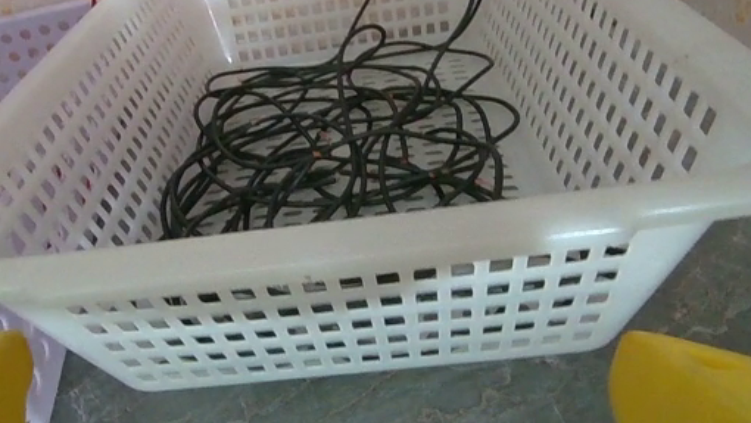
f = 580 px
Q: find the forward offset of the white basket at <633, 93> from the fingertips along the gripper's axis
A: Roughly 0.14 meters.
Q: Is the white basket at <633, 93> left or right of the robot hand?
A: Hmm, right.
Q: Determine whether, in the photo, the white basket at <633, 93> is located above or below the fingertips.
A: The white basket at <633, 93> appears above the fingertips in the photo.
